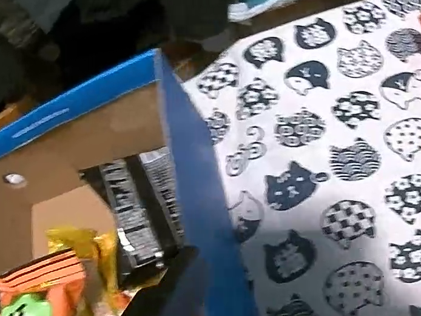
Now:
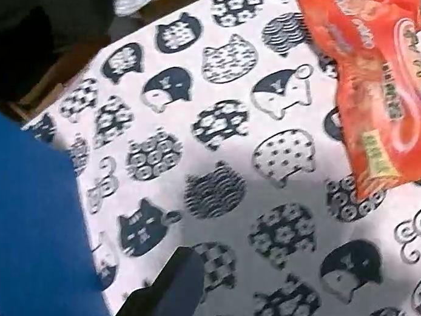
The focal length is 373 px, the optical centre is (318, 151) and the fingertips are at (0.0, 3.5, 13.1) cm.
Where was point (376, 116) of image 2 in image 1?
out of view
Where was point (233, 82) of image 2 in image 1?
[365, 78]
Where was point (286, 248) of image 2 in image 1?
[415, 208]
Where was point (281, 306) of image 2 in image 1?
[412, 255]
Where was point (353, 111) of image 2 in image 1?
out of view
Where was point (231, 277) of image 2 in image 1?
[371, 229]
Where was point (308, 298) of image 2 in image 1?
out of view
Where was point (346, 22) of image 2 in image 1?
out of view
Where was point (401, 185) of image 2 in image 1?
out of view
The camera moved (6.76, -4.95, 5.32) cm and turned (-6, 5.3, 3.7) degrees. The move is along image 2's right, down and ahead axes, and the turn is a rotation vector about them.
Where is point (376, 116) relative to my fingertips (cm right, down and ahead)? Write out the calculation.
Match in image 1: out of view, so can't triangulate
Estimated depth ~ 22.5 cm
Right of the camera = (x - centre x) * depth / focal length = (376 - 318) * 22.5 / 373 = 3.5 cm
Down from the camera = (y - centre y) * depth / focal length = (116 - 151) * 22.5 / 373 = -2.1 cm
Offset = (right, down, depth) - fingertips = (3.5, -2.1, 22.5) - (0.0, 3.5, 13.1) = (3.5, -5.6, 9.4) cm
Would the fingertips close on that exact spot? no
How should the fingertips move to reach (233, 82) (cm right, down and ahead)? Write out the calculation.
Match in image 1: (365, 78)
Lens distortion: small
Corrected for the turn = (365, 78) rotated by (6, -5.3, -3.7) degrees = (325, 35)
Disparity in x = 325 - 233 = 92 px
Pixels from centre = 325 - 318 = 7 px
Depth = (focal length * move right - pixels from centre * move ahead) / disparity = (373 * 6.76 - 7 * 5.32) / 92 = (2521.48 - 37.24) / 92 = 2484.24 / 92 = 27.0 cm
Right of the camera ~ -6.3 cm
Down from the camera ~ -5.2 cm
Offset = (right, down, depth) - fingertips = (-6.3, -5.2, 27.0) - (0.0, 3.5, 13.1) = (-6.3, -8.7, 13.9) cm
Would the fingertips close on that exact spot? no
